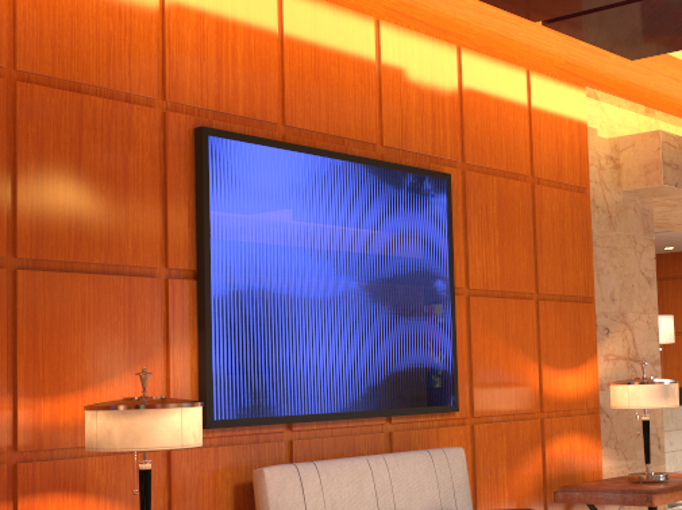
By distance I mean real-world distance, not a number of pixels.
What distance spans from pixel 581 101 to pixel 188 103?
3795mm

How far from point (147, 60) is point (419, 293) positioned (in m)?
2.19

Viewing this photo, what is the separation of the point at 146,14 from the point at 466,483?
10.2ft

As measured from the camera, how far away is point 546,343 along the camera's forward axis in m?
8.05

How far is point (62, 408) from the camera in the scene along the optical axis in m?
5.18

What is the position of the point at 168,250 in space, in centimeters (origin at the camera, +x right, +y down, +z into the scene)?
(-81, -2, 569)

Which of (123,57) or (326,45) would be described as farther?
(326,45)

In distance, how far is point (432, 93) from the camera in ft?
24.1

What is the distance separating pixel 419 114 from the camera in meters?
7.23

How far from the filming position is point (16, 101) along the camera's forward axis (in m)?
5.16

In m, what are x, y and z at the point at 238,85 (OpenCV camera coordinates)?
(-0.52, -0.86, 6.13)

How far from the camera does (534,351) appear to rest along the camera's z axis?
7931 millimetres

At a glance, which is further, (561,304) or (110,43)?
(561,304)

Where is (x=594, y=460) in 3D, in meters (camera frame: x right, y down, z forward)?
(1.81, 1.47, 8.39)

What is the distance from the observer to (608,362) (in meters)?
8.75

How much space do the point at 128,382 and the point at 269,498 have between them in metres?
0.87

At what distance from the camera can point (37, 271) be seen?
5.15 meters

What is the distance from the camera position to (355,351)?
6.53m

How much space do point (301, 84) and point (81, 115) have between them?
4.78ft

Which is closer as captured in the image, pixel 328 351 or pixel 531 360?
pixel 328 351

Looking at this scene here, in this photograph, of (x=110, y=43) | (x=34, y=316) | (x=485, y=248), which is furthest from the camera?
(x=485, y=248)

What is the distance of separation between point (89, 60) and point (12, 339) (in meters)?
1.31

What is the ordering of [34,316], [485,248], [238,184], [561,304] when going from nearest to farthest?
1. [34,316]
2. [238,184]
3. [485,248]
4. [561,304]
